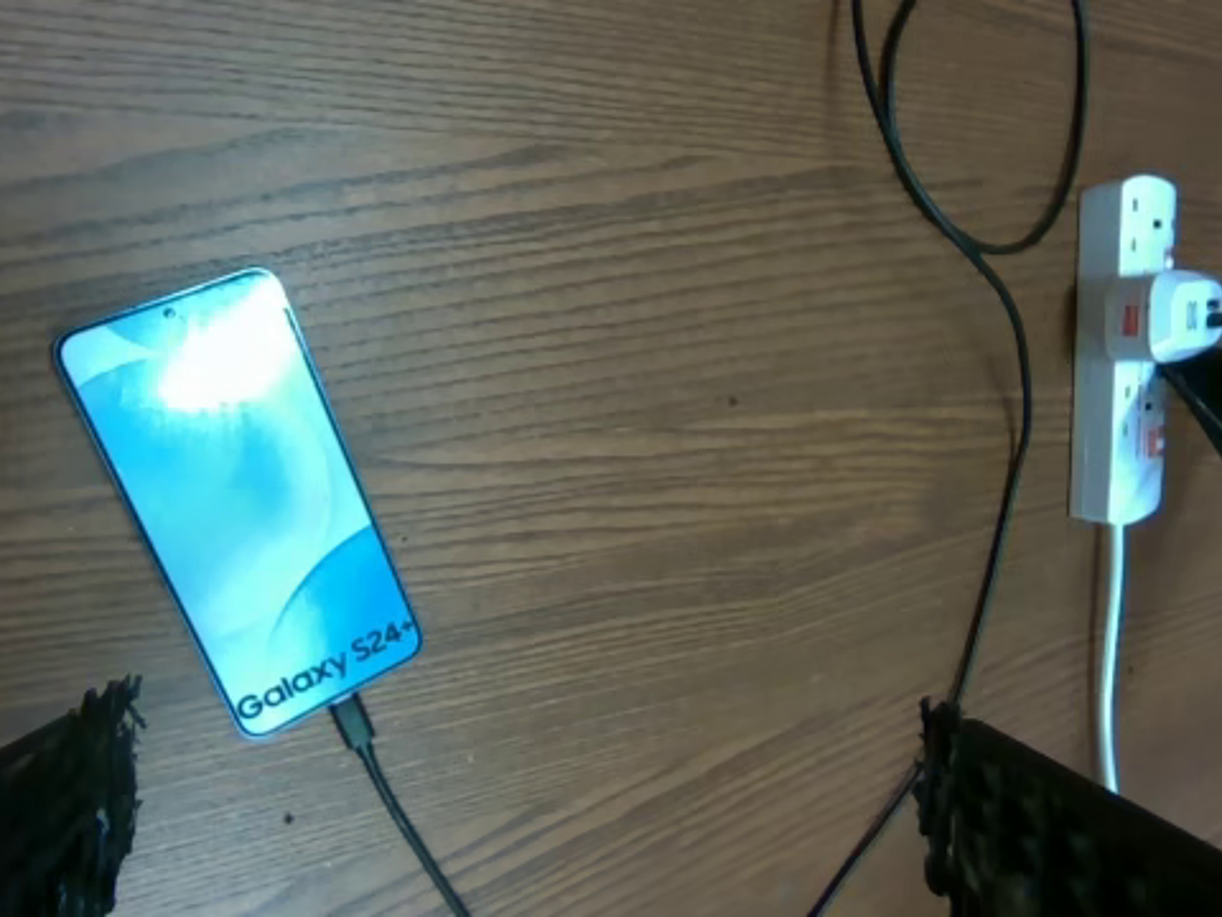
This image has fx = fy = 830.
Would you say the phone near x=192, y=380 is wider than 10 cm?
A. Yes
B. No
B
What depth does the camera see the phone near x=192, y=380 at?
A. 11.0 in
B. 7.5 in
A
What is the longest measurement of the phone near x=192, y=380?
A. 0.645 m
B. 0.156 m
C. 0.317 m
B
